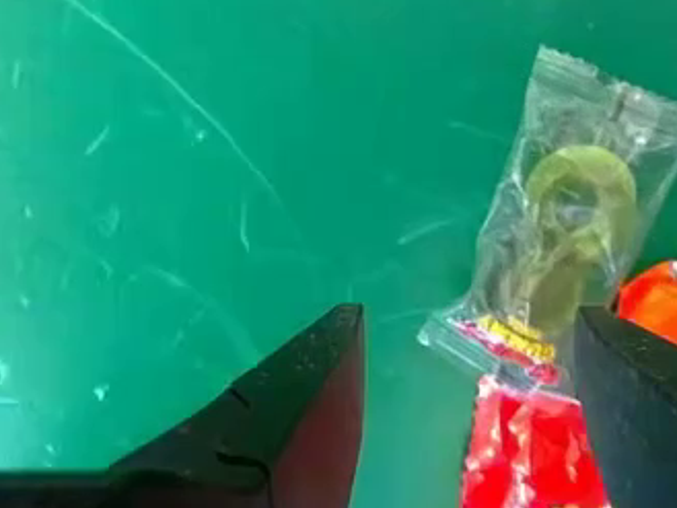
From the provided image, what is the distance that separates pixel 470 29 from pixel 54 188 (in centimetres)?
10.5

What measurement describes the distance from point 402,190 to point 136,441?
101mm

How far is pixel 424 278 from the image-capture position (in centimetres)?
16.1

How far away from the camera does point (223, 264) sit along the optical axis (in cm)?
16.7

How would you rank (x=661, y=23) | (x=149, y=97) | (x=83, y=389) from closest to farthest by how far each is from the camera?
(x=661, y=23) < (x=149, y=97) < (x=83, y=389)

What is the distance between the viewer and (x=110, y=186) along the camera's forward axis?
0.541 ft

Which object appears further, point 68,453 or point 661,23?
point 68,453

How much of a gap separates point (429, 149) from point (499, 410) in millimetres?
67

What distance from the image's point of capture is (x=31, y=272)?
0.176m

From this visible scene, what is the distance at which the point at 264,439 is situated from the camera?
0.217 ft

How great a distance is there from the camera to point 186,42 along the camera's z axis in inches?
5.93

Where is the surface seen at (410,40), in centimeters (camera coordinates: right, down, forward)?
(1.6, -4.7, 14.3)

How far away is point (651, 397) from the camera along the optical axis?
0.076 m

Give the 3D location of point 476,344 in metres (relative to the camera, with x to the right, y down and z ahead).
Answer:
(0.034, 0.022, 0.163)

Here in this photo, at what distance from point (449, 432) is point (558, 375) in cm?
3.5

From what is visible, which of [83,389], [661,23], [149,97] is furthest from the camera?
[83,389]

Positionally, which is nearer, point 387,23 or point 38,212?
point 387,23

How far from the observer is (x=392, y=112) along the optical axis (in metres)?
0.149

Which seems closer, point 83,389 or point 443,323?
point 443,323

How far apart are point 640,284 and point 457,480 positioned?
72mm

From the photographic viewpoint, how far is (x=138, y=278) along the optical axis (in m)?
0.172

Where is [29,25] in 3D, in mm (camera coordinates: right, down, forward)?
(-69, -52, 155)

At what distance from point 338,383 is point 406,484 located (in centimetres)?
10.9
